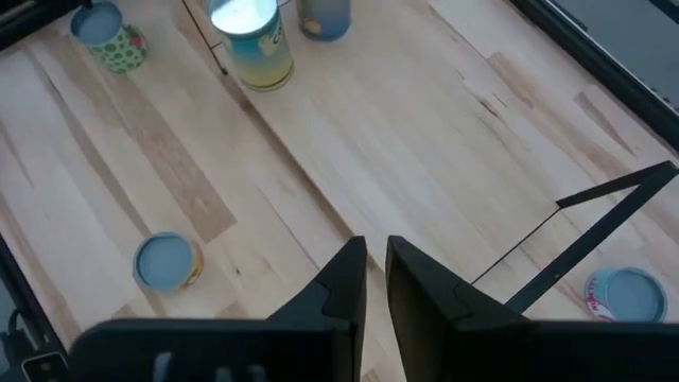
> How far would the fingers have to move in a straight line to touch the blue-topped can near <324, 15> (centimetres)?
35.9 cm.
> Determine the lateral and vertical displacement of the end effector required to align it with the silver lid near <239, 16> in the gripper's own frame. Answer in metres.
Left 0.110 m; up 0.098 m.
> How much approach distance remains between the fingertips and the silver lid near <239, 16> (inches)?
10.6 in.
